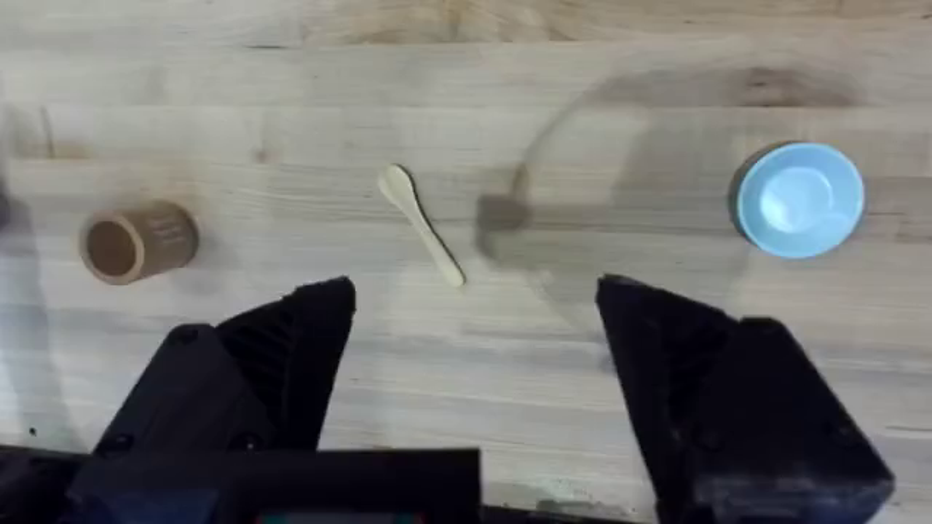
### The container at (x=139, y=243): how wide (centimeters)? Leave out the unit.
5.5

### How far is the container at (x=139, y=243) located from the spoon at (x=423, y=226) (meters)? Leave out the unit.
0.215

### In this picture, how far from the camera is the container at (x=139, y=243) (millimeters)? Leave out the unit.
404

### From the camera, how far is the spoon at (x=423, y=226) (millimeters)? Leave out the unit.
420

